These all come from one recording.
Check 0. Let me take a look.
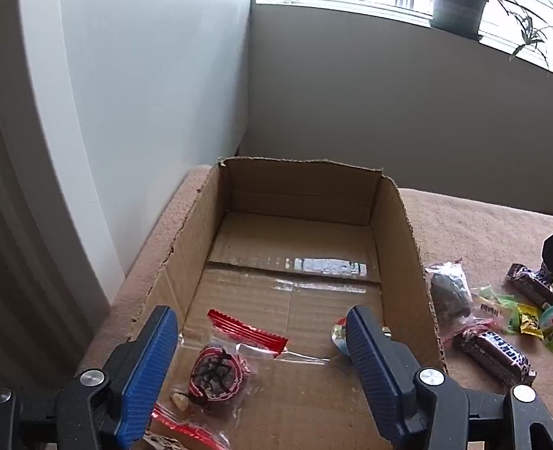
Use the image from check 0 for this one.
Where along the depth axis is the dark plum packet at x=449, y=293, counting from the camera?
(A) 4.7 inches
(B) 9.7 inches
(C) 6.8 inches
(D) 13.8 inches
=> B
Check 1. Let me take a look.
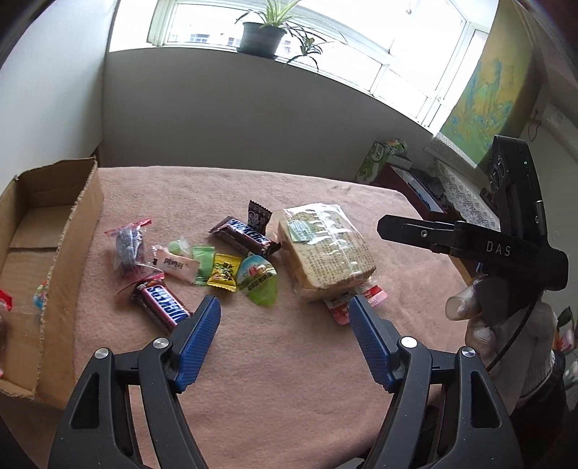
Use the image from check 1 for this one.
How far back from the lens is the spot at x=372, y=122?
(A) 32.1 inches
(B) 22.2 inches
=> A
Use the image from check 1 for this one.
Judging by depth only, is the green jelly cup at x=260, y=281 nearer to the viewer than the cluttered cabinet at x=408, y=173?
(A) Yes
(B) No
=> A
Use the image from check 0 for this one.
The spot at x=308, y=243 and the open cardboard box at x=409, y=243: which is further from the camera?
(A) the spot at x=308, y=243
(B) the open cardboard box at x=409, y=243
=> A
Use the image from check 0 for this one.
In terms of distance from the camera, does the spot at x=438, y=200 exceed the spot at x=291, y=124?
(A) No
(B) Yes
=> A
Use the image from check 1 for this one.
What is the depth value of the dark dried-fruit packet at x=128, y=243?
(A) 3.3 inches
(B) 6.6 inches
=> B
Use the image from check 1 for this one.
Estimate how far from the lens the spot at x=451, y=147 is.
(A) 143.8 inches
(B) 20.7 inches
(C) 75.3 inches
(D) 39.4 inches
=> D
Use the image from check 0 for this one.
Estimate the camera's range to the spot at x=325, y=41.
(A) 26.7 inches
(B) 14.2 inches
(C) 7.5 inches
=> A
